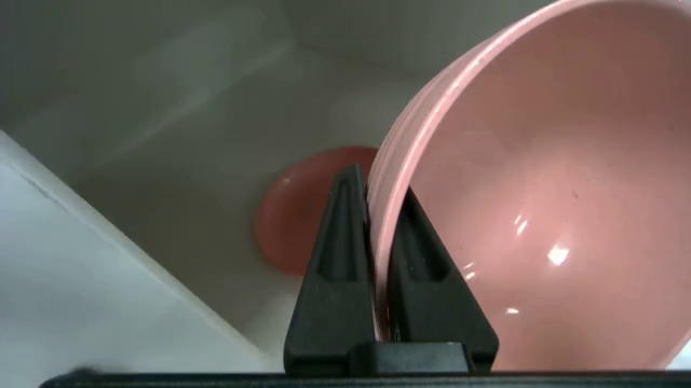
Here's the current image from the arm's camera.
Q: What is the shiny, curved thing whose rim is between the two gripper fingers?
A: It looks like a glossy pink bowl or plate, possibly with others stacked with it.
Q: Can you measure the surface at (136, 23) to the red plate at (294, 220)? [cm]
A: 34.8
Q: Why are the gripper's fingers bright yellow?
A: They aren't; they're black.
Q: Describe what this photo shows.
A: A black two-fingered gripper is at the rim of a glossy pink dish on the right, which seems to be part of a stack. Behind the gripper is a smaller, rounded reddish object on a dim grey surface. A pale, flat panel or edge fills the lower left.
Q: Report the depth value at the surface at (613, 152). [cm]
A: 14.5
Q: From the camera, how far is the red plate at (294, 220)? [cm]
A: 34.9
